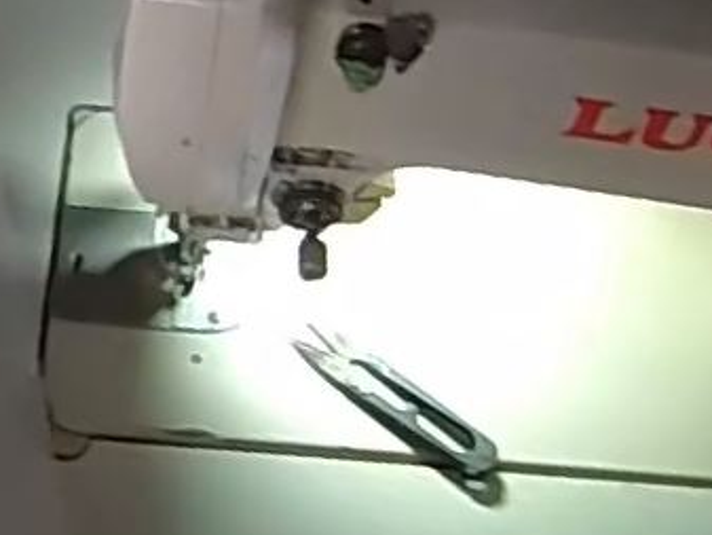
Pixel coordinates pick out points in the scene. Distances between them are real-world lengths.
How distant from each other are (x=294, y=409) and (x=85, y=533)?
0.109m

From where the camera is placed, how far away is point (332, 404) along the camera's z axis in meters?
0.582

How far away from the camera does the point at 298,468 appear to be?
22.44 inches

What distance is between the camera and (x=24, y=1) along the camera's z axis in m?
0.637

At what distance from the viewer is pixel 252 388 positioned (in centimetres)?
57.7

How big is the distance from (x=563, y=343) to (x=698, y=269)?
0.320ft

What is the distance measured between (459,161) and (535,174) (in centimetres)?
2.6

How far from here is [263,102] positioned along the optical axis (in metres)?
0.391

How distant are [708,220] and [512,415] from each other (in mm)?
172

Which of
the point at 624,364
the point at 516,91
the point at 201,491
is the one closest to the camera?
the point at 516,91

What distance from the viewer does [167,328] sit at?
0.574 m

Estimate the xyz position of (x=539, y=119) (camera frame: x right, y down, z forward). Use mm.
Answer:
(60, -51, 443)

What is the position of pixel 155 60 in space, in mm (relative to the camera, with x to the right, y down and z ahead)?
(-67, -69, 417)

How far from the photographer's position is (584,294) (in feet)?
2.427

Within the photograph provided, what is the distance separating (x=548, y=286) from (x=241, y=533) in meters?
0.278

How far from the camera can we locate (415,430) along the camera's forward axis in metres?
0.582

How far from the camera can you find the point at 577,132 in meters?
0.446

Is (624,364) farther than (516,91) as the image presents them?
Yes

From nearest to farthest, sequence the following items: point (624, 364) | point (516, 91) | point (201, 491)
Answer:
point (516, 91) < point (201, 491) < point (624, 364)

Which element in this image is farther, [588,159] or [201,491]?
[201,491]

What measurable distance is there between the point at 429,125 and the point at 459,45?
0.033 metres

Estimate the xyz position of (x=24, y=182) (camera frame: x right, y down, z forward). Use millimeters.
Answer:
(-162, -41, 605)
